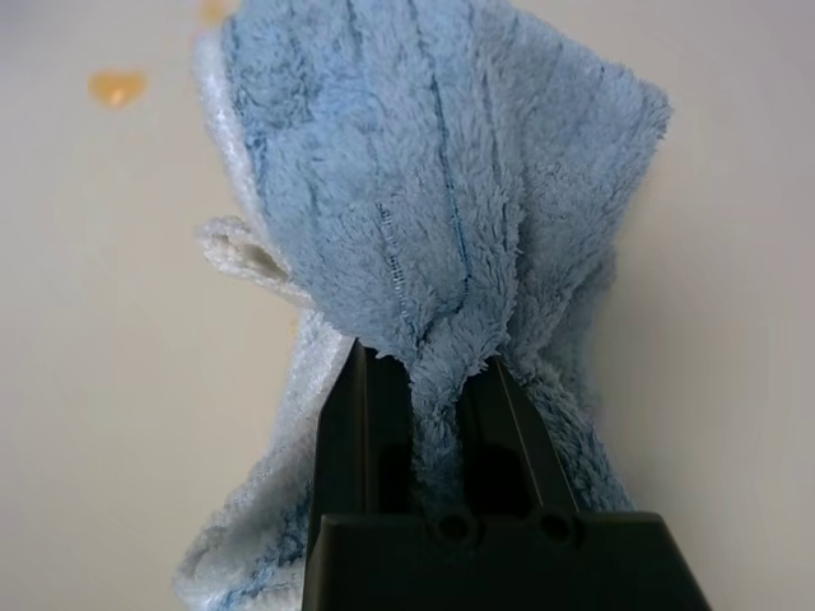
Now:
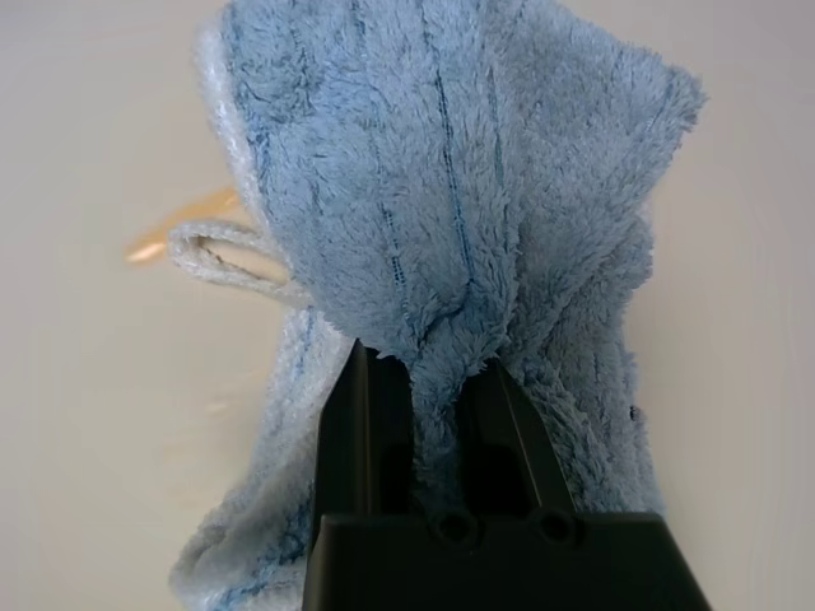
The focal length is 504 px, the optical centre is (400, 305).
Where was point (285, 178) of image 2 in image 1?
moved
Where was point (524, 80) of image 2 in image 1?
moved
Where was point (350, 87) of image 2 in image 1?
moved
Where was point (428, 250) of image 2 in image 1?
moved
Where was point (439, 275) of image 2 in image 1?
moved
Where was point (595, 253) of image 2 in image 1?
moved
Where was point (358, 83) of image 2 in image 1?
moved
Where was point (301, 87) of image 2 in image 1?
moved
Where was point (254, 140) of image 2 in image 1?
moved
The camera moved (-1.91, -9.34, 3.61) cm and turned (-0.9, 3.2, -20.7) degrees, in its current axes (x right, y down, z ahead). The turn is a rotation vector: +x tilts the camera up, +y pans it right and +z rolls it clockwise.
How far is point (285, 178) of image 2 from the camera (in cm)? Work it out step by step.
In image 1: it moved, so can't triangulate
Depth by eye ~ 11.4 cm
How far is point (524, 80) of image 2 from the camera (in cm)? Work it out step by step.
In image 1: it moved, so can't triangulate
Depth by eye ~ 12.0 cm
